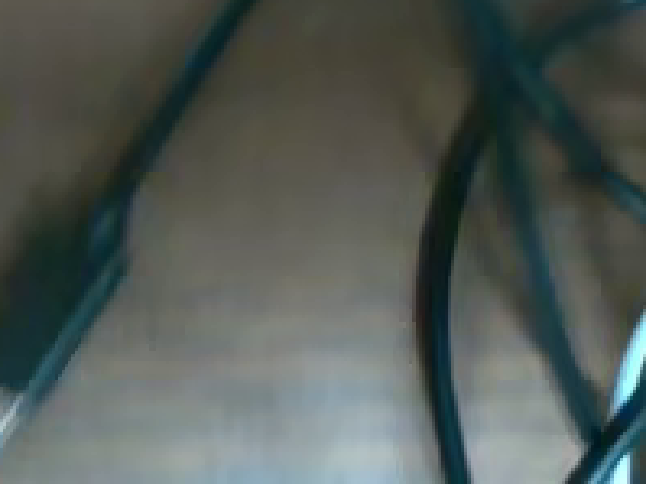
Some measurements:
Q: How far from the camera would you say pixel (417,397) is? Answer in mm.
A: 190 millimetres
Q: how far pixel (576,14) from pixel (212,303)
Answer in mm.
A: 85 millimetres
Q: the depth at pixel (576,14)? Answer in mm.
A: 197 millimetres
Q: What's the distance to pixel (17,290) from the camera position? Answer in mm.
A: 185 millimetres
